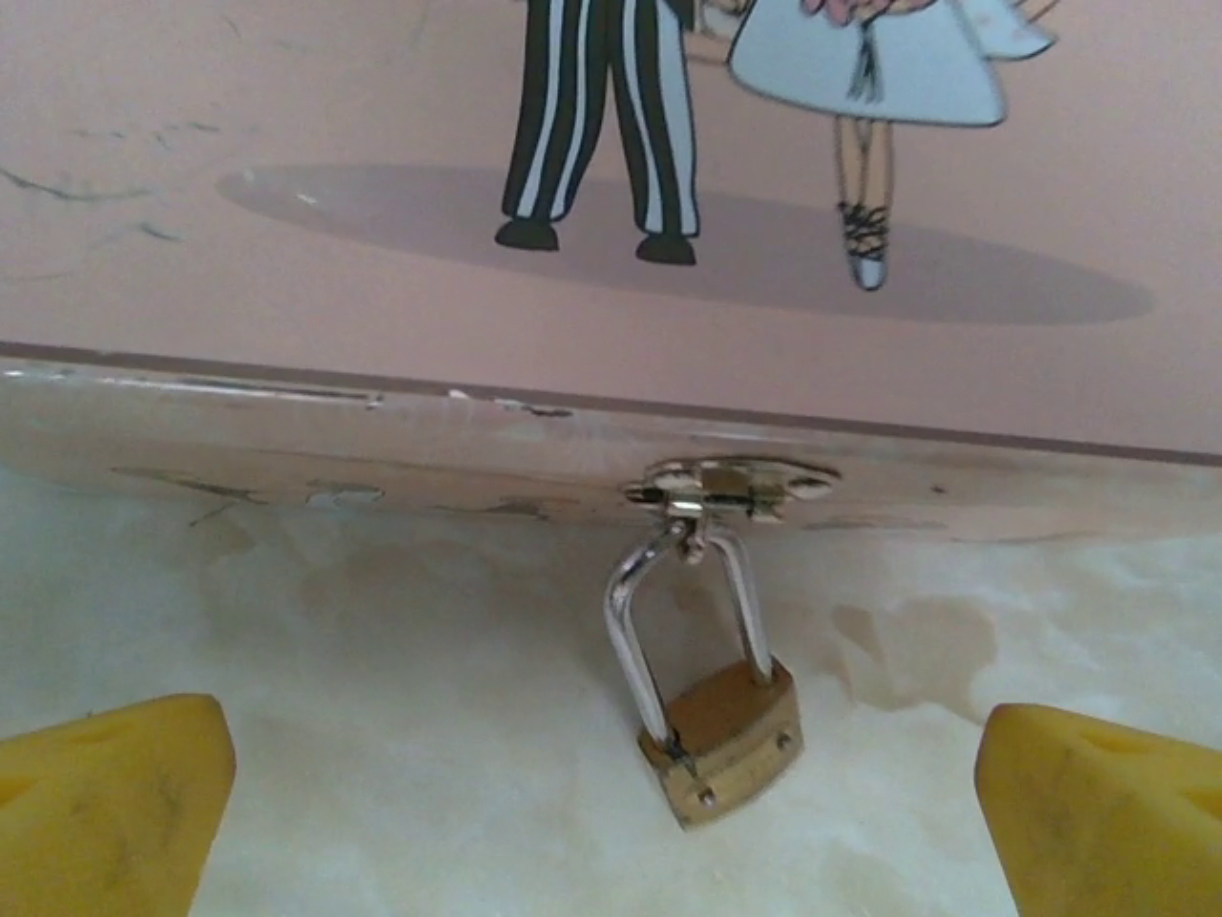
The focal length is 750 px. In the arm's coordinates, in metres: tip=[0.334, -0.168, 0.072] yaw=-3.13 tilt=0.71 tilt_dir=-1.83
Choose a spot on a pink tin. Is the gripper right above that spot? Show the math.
Pink tin: pixel (289, 115)
Where the gripper would land: (537, 700)
Error right in the image ≈ -0.039 m
Error up in the image ≈ 0.064 m
Image right, in the arm's axes = (cos(yaw), sin(yaw)) = (cos(-3.13), sin(-3.13)) = (-1.000, -0.012)
Image up, in the arm's axes = (-sin(yaw), cos(yaw)) = (0.012, -1.000)
Move = error right · image right + error up · image up = -0.039 · (-1.000, -0.012) + 0.064 · (0.012, -1.000) = (0.040, -0.064) m
New position = tip + move = (0.334, -0.168) + (0.040, -0.064) = (0.374, -0.232) m
Length of the move = √(0.040² + (-0.064)²) = 0.075 m
Lined up (within 0.02 m)? 0.075 ≥ 0.02, so no
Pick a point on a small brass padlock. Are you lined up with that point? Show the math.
Small brass padlock: pixel (724, 742)
Where the gripper would land: (537, 700)
Error right in the image ≈ 0.029 m
Error up in the image ≈ -0.005 m
Image right, in the arm's axes = (cos(yaw), sin(yaw)) = (cos(-3.13), sin(-3.13)) = (-1.000, -0.012)
Image up, in the arm's axes = (-sin(yaw), cos(yaw)) = (0.012, -1.000)
Move = error right · image right + error up · image up = 0.029 · (-1.000, -0.012) + (-0.005) · (0.012, -1.000) = (-0.029, 0.005) m
New position = tip + move = (0.334, -0.168) + (-0.029, 0.005) = (0.305, -0.163) m
Length of the move = √((-0.029)² + 0.005²) = 0.029 m
Lined up (within 0.02 m)? 0.029 ≥ 0.02, so no
